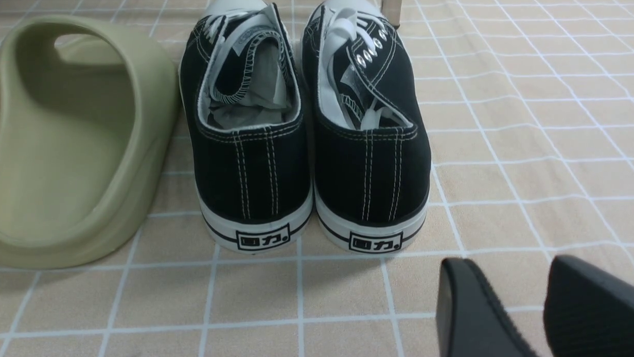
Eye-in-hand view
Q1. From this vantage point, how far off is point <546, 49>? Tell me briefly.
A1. It's about 0.507m away.

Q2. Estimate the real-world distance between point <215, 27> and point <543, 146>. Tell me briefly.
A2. It's about 0.271m.

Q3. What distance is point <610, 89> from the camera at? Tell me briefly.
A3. I'd estimate 0.441m.

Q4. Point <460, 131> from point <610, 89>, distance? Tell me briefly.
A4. Around 0.165m, point to point.

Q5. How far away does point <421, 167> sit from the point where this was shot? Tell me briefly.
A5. About 0.274m from the camera.

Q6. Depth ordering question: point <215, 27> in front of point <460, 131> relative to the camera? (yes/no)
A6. Yes

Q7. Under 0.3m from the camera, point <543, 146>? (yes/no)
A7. No

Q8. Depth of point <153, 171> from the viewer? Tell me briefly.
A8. The camera is 0.334m from point <153, 171>.

